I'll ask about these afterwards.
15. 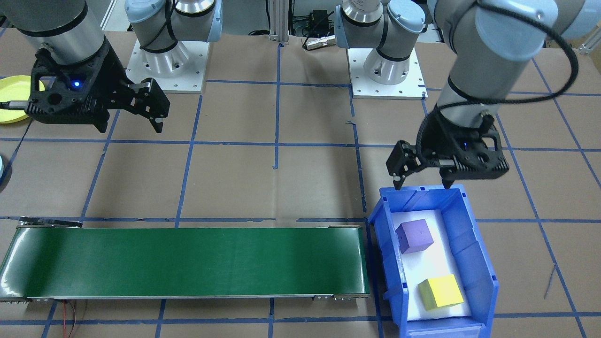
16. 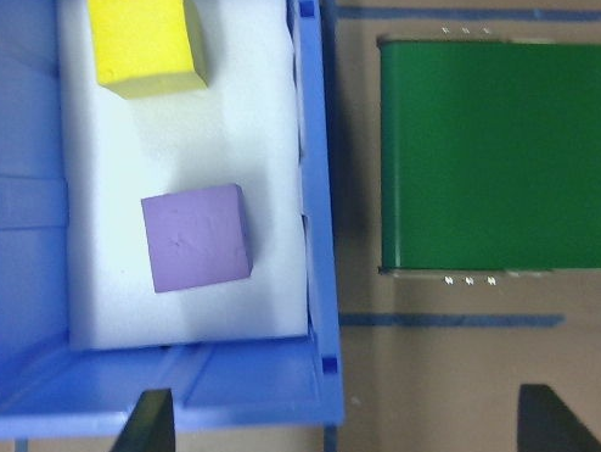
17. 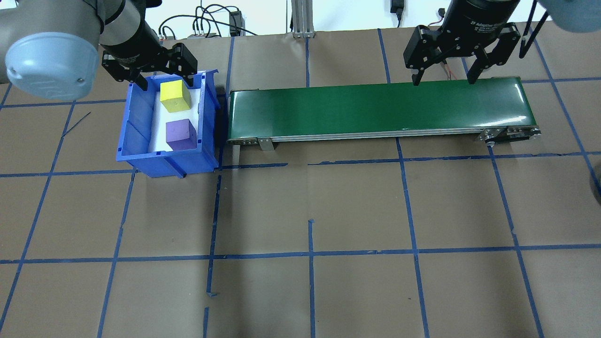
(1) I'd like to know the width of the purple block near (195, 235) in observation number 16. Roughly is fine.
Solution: 6 cm.
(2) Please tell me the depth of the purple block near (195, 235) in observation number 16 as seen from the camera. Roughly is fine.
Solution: 37 cm.
